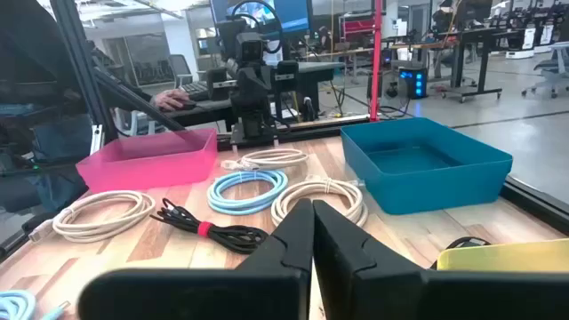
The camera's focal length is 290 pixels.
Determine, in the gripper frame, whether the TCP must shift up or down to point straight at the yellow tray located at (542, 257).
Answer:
Down
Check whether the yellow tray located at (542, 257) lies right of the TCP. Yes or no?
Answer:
Yes
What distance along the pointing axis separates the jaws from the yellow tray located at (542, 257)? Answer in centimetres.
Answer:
10.4 cm
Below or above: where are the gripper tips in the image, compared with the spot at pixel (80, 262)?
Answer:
Above
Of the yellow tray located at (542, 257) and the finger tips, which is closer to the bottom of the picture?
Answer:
The yellow tray located at (542, 257)
